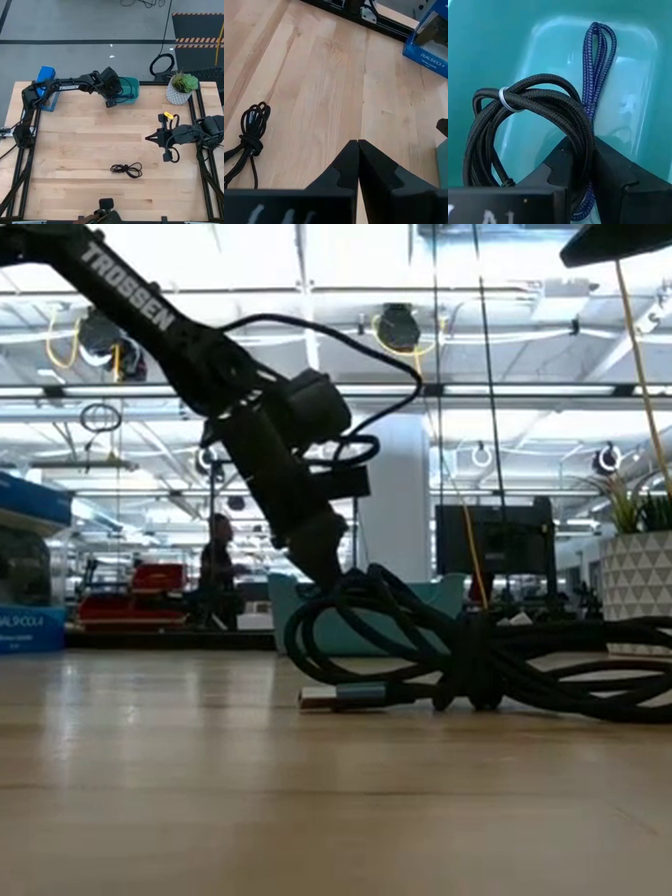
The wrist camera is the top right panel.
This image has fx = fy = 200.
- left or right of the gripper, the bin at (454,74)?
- left
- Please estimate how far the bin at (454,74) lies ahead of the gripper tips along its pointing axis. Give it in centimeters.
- 2.8 cm
